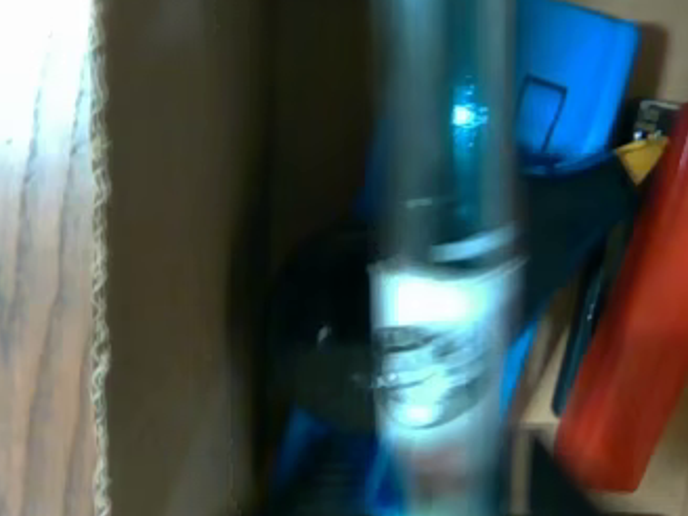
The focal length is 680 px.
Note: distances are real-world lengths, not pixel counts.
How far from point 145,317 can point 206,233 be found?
0.086 ft

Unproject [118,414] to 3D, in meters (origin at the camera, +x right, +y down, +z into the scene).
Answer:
(-0.030, 0.021, 0.098)

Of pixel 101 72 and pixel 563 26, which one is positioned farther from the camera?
pixel 563 26

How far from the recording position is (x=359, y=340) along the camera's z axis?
14.6 cm

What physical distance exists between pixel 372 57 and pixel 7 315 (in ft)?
0.408

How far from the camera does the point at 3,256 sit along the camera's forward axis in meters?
0.197

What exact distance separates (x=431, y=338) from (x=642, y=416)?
10.6cm

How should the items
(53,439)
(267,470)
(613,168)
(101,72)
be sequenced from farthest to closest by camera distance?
(53,439) → (267,470) → (613,168) → (101,72)

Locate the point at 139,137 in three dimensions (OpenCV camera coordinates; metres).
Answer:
(-0.026, -0.016, 0.092)

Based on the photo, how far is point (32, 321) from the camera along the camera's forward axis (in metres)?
0.202

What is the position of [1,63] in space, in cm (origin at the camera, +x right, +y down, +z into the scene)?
(-8.6, -4.9, 18.1)

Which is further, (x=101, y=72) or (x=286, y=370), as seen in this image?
(x=286, y=370)

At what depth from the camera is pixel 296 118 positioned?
17.7cm

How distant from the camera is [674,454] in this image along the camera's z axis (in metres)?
0.203

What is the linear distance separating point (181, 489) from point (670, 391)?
0.380 ft

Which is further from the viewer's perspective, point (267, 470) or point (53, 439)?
point (53, 439)

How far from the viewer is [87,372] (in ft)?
0.675

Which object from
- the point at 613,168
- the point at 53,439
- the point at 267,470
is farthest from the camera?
the point at 53,439

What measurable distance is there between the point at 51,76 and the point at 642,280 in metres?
0.155

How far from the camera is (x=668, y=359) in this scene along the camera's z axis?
0.518ft

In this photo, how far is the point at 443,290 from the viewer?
0.087 meters

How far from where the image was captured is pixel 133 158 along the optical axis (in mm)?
91

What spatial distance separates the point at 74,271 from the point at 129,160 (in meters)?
0.118
